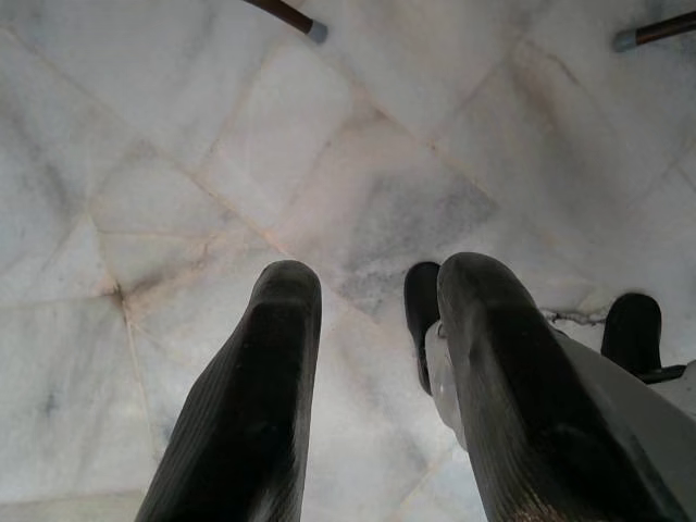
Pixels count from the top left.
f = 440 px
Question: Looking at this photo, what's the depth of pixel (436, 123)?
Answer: 65.6 cm, roughly.

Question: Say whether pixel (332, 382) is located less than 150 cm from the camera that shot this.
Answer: yes

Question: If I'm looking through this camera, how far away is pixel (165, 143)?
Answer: The camera is 68.6 cm from pixel (165, 143).

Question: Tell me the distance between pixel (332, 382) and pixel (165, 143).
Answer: Best guess: 44.9 cm.

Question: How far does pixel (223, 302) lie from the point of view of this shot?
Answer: Pixel (223, 302) sits about 67.8 cm away.

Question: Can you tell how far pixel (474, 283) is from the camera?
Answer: That's 8.7 cm.

